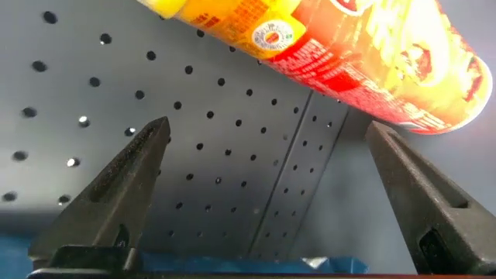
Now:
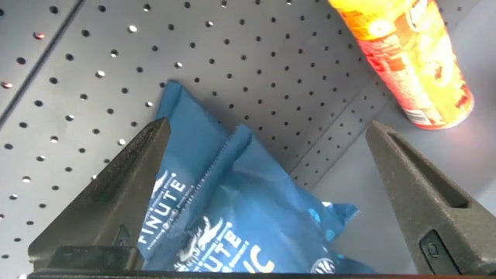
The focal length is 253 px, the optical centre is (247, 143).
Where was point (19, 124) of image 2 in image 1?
out of view
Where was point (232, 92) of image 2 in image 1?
hidden
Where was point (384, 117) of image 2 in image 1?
[356, 123]
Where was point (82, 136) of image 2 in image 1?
out of view
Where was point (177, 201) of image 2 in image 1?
out of view
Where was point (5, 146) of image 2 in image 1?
out of view
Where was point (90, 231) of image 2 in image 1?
on the gripper
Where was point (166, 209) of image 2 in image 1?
out of view
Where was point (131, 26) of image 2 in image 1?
out of view
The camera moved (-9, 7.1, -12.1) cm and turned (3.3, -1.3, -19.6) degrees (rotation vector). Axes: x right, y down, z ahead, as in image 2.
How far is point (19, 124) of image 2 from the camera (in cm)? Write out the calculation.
Same point in image 1: out of view, so can't triangulate
Depth ≈ 23.6 cm
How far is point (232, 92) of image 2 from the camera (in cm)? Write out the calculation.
Same point in image 1: hidden, so can't triangulate
Depth ≈ 29.2 cm
